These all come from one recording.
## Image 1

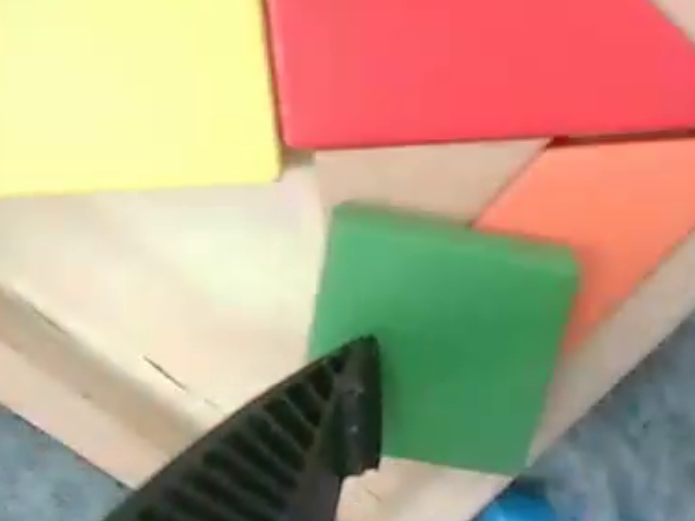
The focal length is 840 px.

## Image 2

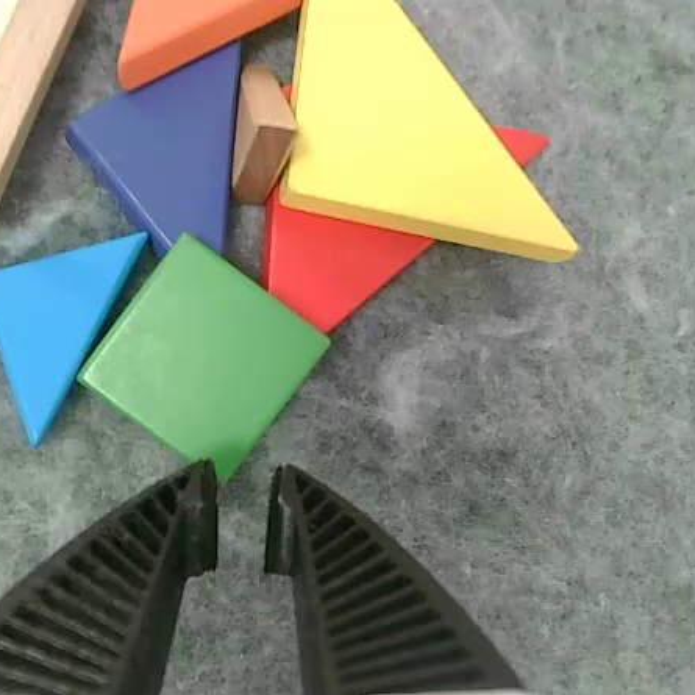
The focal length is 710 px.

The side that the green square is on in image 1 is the right.
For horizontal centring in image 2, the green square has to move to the right.
